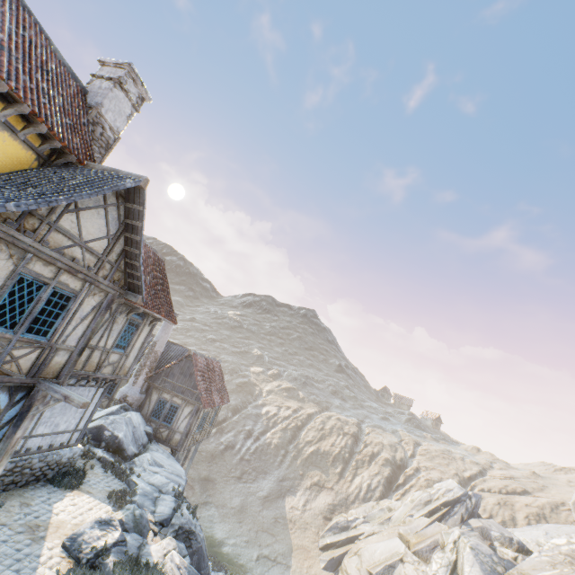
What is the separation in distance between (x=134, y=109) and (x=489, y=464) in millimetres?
72996

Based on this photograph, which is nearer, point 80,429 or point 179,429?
point 80,429

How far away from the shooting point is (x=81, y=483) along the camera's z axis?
36.7 feet

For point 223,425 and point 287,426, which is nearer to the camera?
point 223,425

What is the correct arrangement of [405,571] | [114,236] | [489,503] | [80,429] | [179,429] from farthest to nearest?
[489,503]
[405,571]
[179,429]
[80,429]
[114,236]

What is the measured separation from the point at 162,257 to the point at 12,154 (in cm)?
859

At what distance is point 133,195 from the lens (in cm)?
834

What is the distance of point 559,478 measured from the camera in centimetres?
5144

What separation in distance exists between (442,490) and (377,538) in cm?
901

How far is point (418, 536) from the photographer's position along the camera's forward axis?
27.6m

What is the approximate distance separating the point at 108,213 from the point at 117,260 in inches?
58.4

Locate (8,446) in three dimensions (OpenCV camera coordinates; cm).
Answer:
(-678, 388, 699)

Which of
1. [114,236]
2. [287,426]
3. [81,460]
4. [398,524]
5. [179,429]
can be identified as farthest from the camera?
[287,426]

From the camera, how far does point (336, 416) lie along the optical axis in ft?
190

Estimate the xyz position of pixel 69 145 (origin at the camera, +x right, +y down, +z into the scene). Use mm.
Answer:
(-6039, -3947, 7969)

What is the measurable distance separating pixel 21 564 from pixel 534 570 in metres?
30.9

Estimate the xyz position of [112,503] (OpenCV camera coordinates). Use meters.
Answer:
(-6.60, 8.16, 10.86)

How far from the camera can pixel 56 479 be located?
1062 centimetres

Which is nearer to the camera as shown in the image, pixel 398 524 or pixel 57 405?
pixel 57 405

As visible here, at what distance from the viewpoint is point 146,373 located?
19.8 metres

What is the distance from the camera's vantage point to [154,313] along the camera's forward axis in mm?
12594

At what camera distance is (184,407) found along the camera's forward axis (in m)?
19.4

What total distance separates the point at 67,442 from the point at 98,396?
1.84 meters
